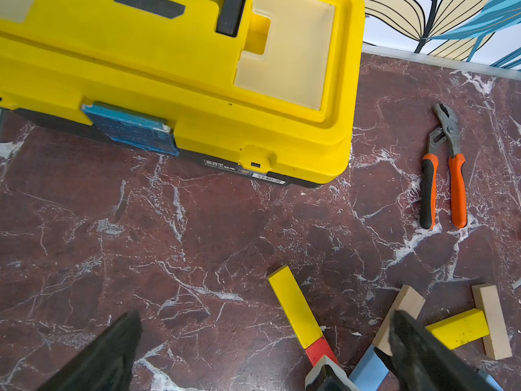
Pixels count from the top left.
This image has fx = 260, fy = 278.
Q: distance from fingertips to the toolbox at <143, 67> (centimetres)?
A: 17.1 cm
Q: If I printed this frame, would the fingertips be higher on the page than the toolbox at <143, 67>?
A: no
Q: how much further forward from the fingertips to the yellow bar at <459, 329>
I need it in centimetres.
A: 16.6 cm
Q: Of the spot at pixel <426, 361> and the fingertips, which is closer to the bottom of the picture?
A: the spot at pixel <426, 361>
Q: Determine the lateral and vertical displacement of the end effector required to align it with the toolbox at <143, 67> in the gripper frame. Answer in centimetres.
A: 8.4 cm to the left / 7.1 cm up
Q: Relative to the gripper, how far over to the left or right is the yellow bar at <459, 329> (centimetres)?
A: 27.3 cm to the right
